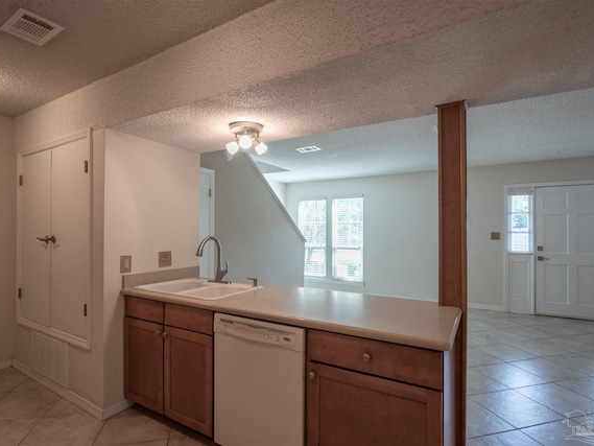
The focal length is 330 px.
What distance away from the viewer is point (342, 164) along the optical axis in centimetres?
546

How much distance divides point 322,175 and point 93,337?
200 inches

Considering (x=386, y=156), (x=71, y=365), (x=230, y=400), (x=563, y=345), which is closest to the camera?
(x=230, y=400)

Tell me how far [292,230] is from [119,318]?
291cm

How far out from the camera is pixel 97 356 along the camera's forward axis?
2200 millimetres

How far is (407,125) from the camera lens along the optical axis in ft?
11.3

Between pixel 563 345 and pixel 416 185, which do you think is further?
pixel 416 185

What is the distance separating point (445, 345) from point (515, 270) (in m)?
5.04

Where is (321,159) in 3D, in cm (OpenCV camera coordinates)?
(36, -97, 505)

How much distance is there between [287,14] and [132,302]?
200cm

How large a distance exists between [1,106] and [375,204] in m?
5.55

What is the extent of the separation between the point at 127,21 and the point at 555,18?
1777 mm

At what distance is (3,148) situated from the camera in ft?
9.48

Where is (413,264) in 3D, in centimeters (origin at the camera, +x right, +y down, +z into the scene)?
(214, 77, 615)

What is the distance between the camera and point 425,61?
4.60 ft

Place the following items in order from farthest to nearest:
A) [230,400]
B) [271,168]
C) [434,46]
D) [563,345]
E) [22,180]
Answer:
1. [271,168]
2. [563,345]
3. [22,180]
4. [230,400]
5. [434,46]

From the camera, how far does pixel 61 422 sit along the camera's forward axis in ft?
6.90

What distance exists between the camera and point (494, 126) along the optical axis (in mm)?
3488

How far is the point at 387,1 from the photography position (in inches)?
49.4

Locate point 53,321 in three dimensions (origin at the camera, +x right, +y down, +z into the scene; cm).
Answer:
(-187, 75, 250)

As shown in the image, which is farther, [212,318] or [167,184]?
[167,184]

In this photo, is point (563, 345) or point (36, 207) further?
point (563, 345)

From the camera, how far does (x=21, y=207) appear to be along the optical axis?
2.81 meters
